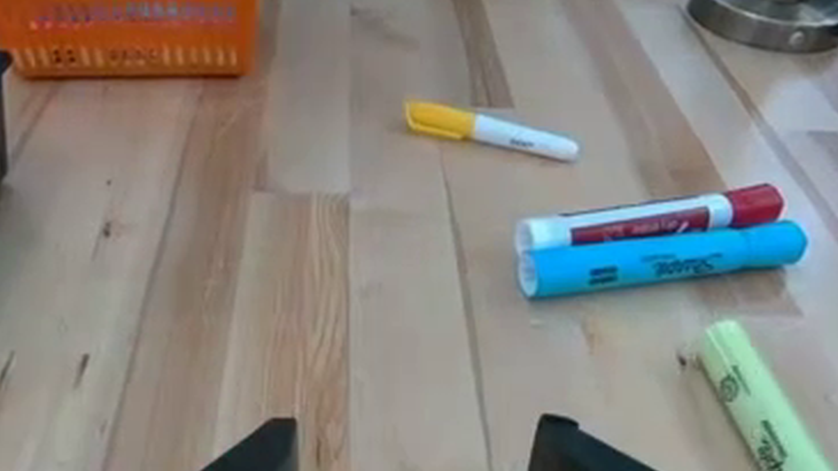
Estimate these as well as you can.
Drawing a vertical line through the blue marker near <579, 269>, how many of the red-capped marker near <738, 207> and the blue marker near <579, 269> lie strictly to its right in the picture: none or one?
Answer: One.
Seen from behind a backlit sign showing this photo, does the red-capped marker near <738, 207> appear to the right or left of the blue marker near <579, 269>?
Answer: Left.
